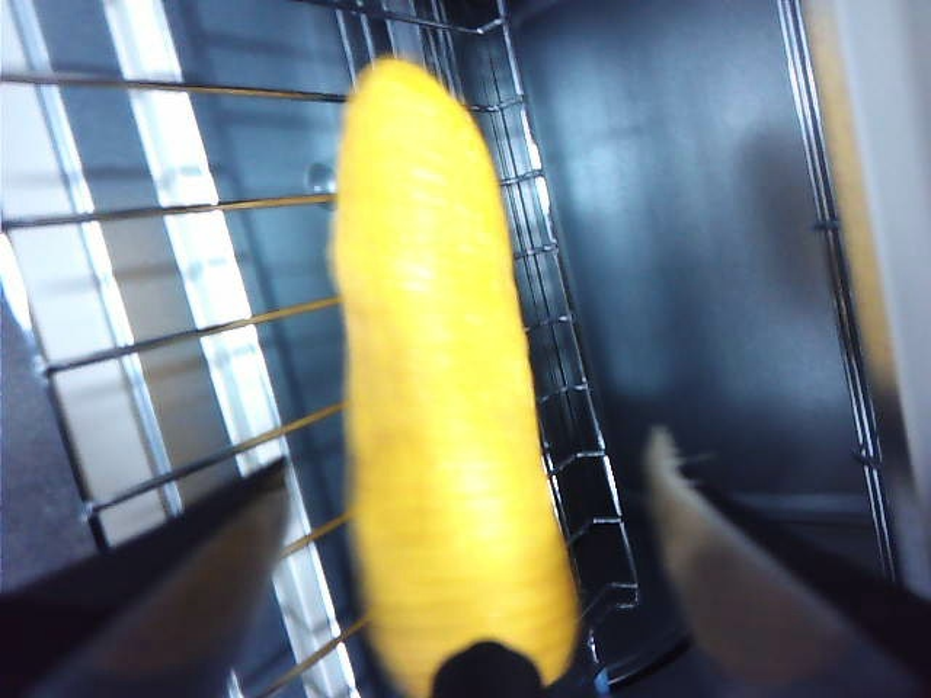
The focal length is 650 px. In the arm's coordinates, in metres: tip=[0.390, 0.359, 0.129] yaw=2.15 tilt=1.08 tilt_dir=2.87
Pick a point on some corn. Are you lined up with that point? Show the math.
Corn: pixel (444, 438)
Spot straight below the gripper: (476, 473)
Gap right in the picture ≈ -0.013 m
Gap up in the picture ≈ 0.006 m
Picture right, in the arm's axes = (cos(yaw), sin(yaw)) = (cos(2.15), sin(2.15)) = (-0.547, 0.837)
Picture up, in the arm's axes = (-sin(yaw), cos(yaw)) = (-0.837, -0.547)
Move = gap right × picture right + gap up × picture up = -0.013 × (-0.547, 0.837) + 0.006 × (-0.837, -0.547) = (0.002, -0.014) m
Goal = tip + move = (0.390, 0.359) + (0.002, -0.014) = (0.392, 0.345) m
Length of the move = √(0.002² + (-0.014)²) = 0.014 m
Lined up (within 0.02 m)? 0.014 < 0.02, so yes
